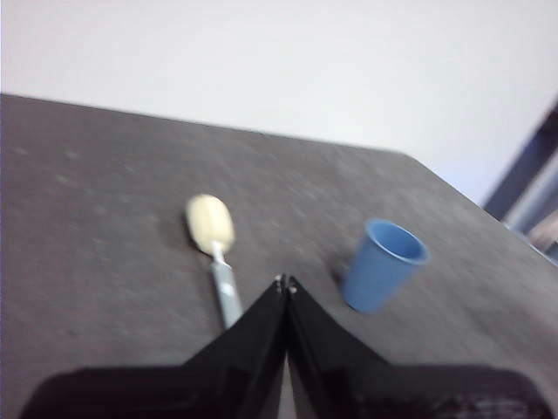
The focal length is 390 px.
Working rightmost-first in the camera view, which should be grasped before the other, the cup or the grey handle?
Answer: the cup
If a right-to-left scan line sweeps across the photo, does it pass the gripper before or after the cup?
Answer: after
